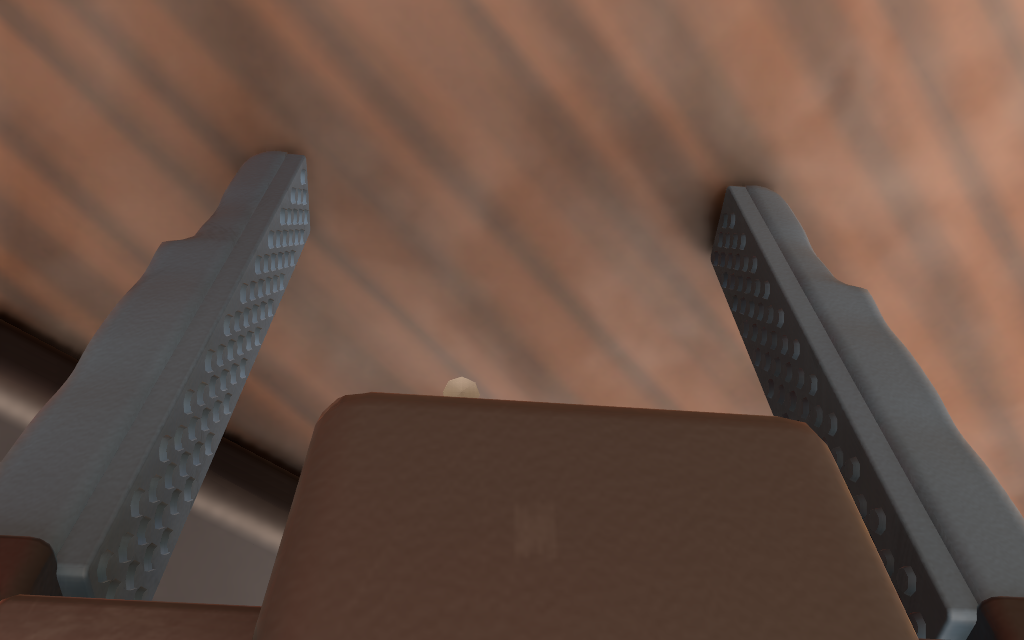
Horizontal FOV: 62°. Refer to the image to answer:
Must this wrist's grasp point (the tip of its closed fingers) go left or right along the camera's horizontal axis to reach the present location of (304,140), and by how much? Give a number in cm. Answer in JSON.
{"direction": "left", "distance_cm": 4.0}

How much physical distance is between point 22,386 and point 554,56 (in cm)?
12.4

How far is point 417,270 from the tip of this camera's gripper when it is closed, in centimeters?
2.5

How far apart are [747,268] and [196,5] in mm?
107

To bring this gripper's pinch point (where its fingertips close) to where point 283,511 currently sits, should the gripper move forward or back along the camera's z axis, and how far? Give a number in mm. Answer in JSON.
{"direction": "forward", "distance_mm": 25}

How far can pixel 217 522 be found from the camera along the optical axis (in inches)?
7.33

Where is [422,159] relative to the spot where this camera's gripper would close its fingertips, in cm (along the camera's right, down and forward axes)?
(-1.8, -0.9, -0.4)

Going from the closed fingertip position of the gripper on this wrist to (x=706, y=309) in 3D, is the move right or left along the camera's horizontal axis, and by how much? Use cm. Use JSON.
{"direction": "right", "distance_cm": 4.1}

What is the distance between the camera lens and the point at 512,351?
0.188m

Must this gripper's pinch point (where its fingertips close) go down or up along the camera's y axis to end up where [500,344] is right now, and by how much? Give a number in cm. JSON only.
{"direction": "down", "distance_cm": 2.8}

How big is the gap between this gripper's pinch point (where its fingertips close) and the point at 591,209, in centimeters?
1.5

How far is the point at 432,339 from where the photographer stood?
186 millimetres

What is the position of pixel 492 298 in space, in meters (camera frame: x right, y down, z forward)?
(-0.004, -0.005, 0.180)

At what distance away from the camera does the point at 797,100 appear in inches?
6.16

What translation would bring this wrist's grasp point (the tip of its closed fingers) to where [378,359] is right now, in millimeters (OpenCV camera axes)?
(-31, 31, 22)

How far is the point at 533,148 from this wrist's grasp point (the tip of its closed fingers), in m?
0.013

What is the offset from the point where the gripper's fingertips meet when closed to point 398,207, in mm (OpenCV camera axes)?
(-23, 0, 1)

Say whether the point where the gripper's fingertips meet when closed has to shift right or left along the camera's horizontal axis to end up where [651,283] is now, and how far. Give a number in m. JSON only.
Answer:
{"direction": "right", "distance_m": 0.029}

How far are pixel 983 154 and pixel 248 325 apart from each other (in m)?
0.139

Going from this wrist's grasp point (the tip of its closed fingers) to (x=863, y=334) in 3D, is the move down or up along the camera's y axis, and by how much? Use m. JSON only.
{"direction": "down", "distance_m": 0.024}
